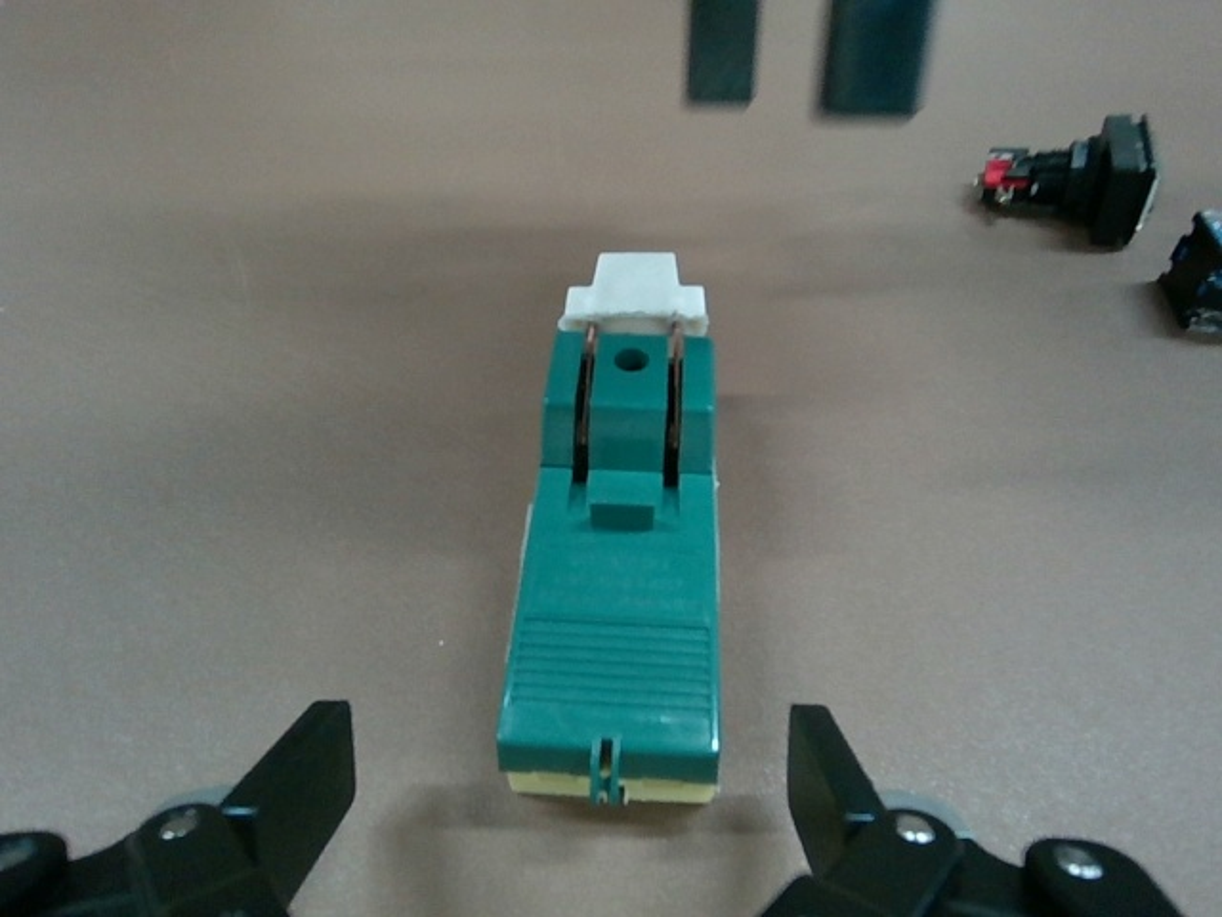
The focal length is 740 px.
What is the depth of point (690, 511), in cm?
17.0
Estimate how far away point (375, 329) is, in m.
0.264
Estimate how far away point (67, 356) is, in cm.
25.5
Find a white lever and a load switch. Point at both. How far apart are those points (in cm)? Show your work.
White lever: at (638, 295), depth ≈ 19.5 cm
Load switch: at (615, 574), depth ≈ 15.9 cm
Gap across the image ≈ 6.9 cm
Depth gap = 19.5 - 15.9 = 3.6 cm
Total distance = sqrt(gap across the image^2 + depth gap^2) = sqrt(6.9^2 + 3.6^2) = 7.8 cm
